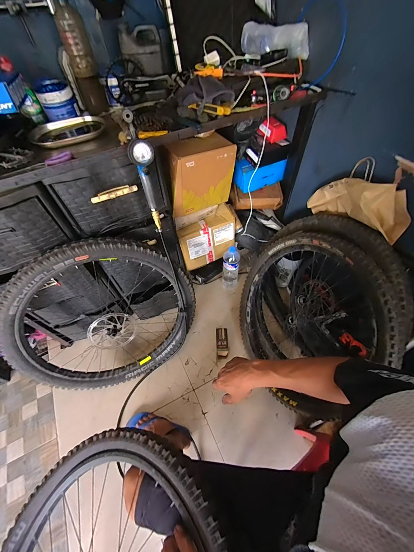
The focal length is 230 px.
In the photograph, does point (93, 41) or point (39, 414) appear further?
point (39, 414)

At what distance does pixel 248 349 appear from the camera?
43.88 inches

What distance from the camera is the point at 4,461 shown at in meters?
0.946

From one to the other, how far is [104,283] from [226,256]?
58.5 cm

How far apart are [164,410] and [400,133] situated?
1272mm

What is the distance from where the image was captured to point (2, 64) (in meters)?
0.649

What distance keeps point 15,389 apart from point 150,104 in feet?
4.511

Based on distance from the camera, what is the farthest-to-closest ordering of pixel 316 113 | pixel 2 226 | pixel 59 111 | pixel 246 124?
pixel 246 124 → pixel 316 113 → pixel 59 111 → pixel 2 226

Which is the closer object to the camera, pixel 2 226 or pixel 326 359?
pixel 326 359

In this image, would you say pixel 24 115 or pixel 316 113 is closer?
pixel 24 115

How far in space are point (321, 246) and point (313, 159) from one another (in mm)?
386

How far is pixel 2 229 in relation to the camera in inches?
25.48

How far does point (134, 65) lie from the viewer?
72.8 centimetres

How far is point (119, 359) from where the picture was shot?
1056mm

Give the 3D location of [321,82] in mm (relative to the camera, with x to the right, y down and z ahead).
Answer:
(383, -647, 776)

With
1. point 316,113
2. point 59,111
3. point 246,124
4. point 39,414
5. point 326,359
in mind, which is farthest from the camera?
point 39,414

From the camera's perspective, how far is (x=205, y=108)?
66.0cm

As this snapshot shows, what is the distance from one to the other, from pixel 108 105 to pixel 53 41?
19.6cm

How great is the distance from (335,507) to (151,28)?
1.102 m

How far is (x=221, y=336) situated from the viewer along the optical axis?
1121mm

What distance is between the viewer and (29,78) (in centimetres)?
72.3

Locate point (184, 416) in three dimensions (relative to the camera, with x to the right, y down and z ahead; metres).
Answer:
(-0.097, 0.607, 1.005)

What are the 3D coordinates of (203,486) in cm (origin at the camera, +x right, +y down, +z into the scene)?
(-0.7, 40.6, 44.8)
